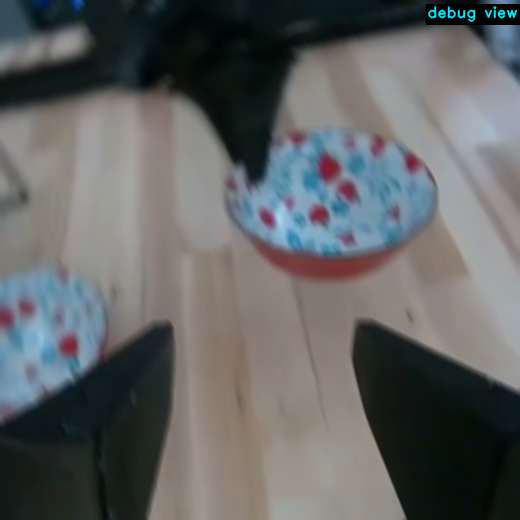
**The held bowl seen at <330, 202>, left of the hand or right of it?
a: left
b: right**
b

